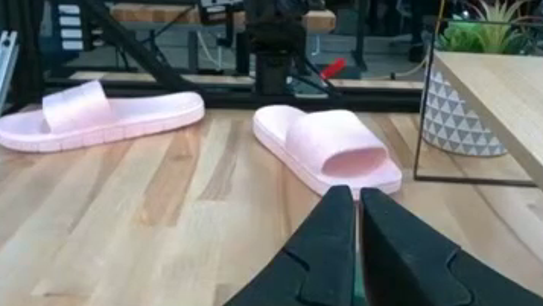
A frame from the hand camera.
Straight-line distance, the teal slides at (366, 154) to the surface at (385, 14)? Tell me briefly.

No teal slides in view, so I can't say.

Find the nearer-to-shelf pink slide. Give the pixel, then the depth in m.

(326, 148), 0.509 m

